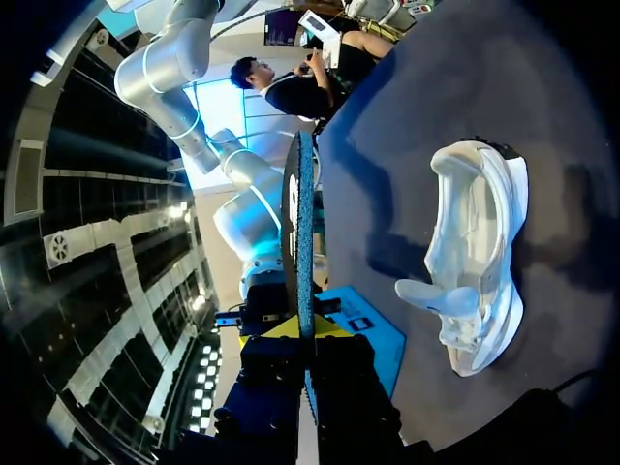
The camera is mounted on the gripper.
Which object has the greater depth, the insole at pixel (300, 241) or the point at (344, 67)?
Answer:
point at (344, 67)
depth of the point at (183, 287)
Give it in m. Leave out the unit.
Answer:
4.95
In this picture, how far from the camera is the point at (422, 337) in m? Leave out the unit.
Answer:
0.33
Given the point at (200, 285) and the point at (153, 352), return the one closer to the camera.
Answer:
point at (153, 352)
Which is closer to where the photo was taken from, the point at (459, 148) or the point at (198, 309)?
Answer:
point at (459, 148)
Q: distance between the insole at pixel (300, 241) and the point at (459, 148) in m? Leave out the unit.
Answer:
0.16
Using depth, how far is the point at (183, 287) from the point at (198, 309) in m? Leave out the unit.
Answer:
0.97
